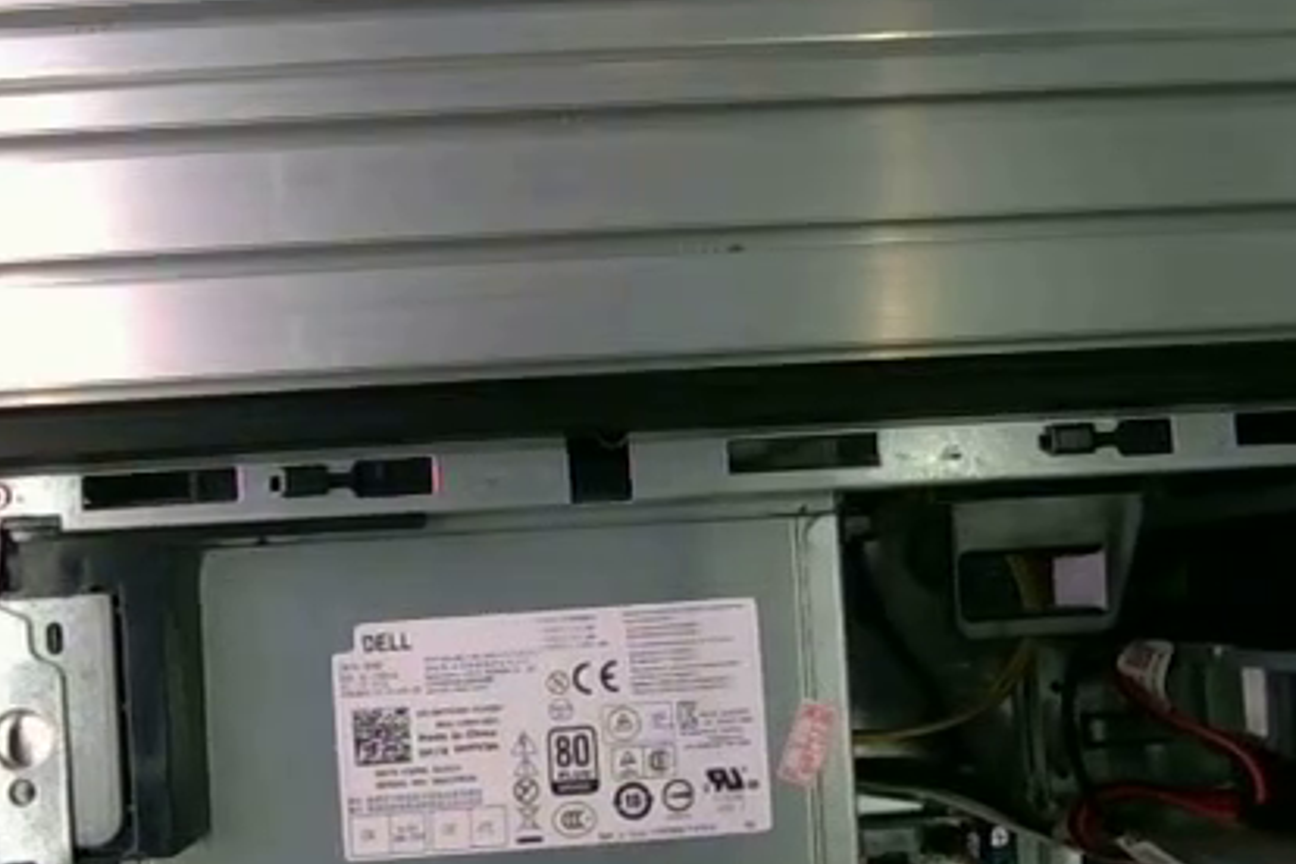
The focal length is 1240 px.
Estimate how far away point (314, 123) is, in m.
0.39
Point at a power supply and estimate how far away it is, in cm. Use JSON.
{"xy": [514, 746], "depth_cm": 22.3}
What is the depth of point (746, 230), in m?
0.39
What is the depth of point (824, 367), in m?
0.22
